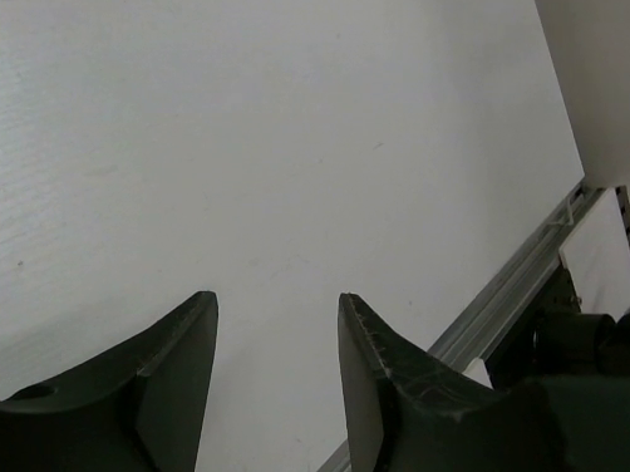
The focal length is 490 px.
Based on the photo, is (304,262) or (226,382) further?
(304,262)

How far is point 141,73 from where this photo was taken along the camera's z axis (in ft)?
0.79

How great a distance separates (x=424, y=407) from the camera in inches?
2.44

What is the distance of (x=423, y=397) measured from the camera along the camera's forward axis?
7.1cm

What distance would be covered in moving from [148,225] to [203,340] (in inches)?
4.62

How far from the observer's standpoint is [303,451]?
0.29 metres

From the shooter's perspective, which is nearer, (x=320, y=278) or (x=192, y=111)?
(x=192, y=111)

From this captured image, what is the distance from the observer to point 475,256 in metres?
0.43

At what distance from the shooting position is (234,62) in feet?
0.92

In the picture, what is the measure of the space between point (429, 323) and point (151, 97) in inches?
10.05

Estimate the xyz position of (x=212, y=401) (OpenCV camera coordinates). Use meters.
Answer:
(-0.053, 0.085, 0.250)

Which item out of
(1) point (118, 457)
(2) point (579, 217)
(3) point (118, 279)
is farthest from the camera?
(2) point (579, 217)

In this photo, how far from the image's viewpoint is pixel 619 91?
0.59 meters

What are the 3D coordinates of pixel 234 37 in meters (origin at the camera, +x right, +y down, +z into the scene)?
(-0.046, -0.114, 0.282)

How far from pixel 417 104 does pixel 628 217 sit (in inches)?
17.17

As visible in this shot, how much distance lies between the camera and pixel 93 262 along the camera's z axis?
21.8cm

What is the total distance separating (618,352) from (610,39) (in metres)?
0.37

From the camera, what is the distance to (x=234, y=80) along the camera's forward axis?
0.28 meters

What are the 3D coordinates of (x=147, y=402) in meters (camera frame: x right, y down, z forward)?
(-0.029, 0.029, 0.084)

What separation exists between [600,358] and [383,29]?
315 millimetres

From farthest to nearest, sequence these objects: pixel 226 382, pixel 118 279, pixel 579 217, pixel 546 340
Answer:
pixel 579 217, pixel 546 340, pixel 226 382, pixel 118 279

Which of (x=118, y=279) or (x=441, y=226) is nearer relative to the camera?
(x=118, y=279)
